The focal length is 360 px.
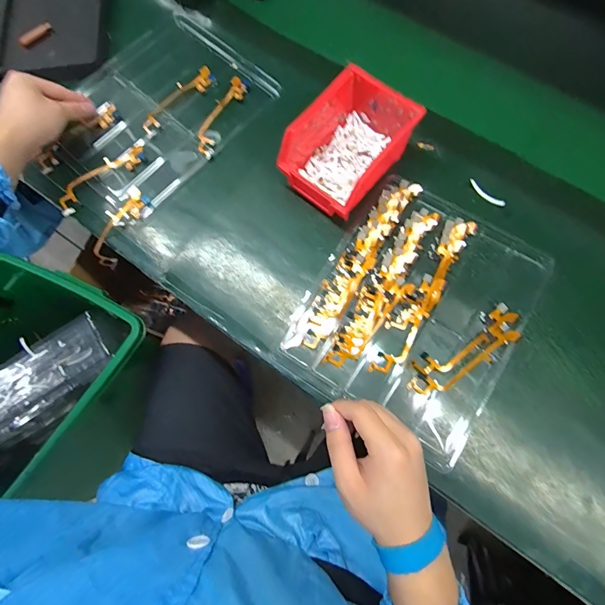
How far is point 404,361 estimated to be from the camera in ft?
1.298

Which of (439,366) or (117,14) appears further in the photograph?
(117,14)

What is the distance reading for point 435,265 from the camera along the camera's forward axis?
0.424 metres

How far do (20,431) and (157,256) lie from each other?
480 mm

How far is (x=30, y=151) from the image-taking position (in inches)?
17.15

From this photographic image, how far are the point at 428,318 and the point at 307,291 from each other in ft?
0.459

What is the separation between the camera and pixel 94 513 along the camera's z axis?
33.5 cm

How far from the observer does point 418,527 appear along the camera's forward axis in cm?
27.9

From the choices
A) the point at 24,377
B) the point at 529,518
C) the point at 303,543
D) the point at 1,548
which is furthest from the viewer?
the point at 24,377

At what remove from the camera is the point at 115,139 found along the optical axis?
502 mm

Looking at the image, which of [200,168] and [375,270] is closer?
[375,270]

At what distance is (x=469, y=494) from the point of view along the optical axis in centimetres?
36.8

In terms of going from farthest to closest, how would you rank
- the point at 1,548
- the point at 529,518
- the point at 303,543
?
the point at 303,543
the point at 529,518
the point at 1,548

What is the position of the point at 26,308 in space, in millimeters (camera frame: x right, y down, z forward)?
(-536, 12, 709)

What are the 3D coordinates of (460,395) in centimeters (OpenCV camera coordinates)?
(16.7, 9.8, 38.6)

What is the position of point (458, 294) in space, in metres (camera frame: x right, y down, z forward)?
(0.179, -0.010, 0.417)

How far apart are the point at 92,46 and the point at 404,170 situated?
0.490 meters

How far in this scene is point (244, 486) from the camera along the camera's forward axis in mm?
491

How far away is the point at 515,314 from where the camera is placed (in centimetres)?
40.8

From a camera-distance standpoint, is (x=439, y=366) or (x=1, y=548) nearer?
(x=1, y=548)

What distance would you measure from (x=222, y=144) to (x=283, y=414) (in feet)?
2.764

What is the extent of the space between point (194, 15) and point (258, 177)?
11.48 inches

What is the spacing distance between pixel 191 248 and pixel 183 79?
264 mm
